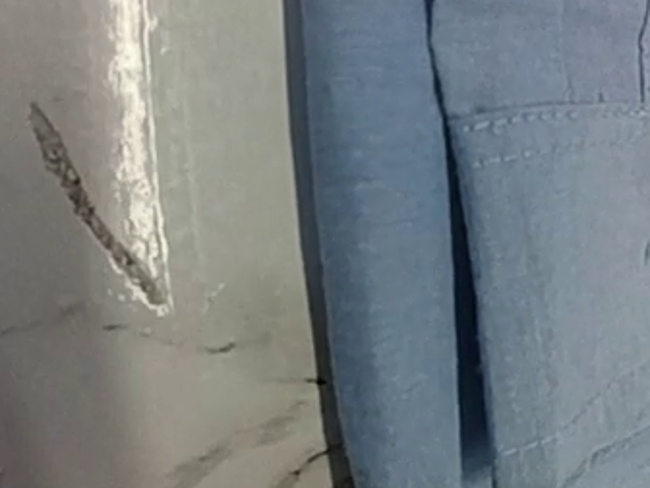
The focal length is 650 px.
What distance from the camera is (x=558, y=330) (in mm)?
96

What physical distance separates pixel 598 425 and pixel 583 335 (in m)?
0.019

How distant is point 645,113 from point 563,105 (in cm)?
2.0

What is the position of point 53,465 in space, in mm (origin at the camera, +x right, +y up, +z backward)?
(-36, -29, -77)

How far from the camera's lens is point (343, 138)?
8.1cm

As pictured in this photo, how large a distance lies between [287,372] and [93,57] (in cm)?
4.8

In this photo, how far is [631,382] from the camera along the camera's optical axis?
0.107 metres

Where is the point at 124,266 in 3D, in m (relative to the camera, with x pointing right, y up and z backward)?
(-0.025, -0.003, -0.078)

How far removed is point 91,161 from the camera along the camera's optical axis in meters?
0.075

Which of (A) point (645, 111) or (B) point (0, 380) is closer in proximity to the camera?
(B) point (0, 380)

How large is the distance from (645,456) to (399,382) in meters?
0.068

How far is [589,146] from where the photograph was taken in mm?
95

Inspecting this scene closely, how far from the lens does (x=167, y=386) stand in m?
0.082

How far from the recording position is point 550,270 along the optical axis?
0.094 m

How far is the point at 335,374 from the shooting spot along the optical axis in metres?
0.089

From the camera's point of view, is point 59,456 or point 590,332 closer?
point 59,456

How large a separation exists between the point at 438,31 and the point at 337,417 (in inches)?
2.20

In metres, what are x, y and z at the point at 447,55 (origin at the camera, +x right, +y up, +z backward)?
(0.016, 0.025, -0.084)

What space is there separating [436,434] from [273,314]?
29 millimetres

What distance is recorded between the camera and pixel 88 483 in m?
0.079
